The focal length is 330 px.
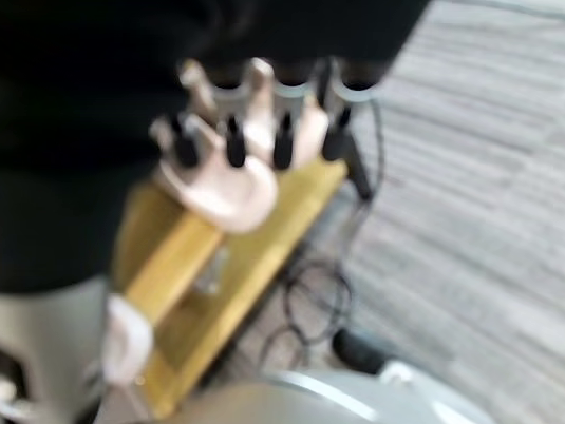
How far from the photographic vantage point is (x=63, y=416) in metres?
0.110

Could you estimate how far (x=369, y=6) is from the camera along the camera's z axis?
0.238ft

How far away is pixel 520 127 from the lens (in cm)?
62.3

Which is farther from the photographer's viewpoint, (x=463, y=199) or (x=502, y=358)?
(x=463, y=199)

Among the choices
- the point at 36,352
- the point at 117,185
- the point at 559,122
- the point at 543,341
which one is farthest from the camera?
the point at 559,122

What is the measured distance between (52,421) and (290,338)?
550mm

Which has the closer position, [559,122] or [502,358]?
[502,358]

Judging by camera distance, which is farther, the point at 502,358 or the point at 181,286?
the point at 502,358

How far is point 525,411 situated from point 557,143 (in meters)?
0.430

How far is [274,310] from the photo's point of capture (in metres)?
0.660

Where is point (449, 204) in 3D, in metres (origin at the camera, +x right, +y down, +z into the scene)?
(0.299, -0.014, 0.615)

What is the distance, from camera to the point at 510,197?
582mm

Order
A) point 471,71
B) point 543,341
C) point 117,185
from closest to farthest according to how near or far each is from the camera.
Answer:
point 117,185 < point 543,341 < point 471,71

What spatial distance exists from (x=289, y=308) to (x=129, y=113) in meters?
0.628

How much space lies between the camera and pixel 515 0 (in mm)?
728

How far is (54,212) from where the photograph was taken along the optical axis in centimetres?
6.1

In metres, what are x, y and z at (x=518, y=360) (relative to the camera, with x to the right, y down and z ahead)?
(0.342, 0.216, 0.493)

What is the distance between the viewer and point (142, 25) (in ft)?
0.163

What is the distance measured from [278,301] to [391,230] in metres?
0.259

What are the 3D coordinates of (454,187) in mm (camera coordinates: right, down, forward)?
(312, -45, 623)

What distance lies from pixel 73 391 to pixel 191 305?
0.533 meters

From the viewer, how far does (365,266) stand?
2.053 ft

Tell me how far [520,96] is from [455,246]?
0.313 m
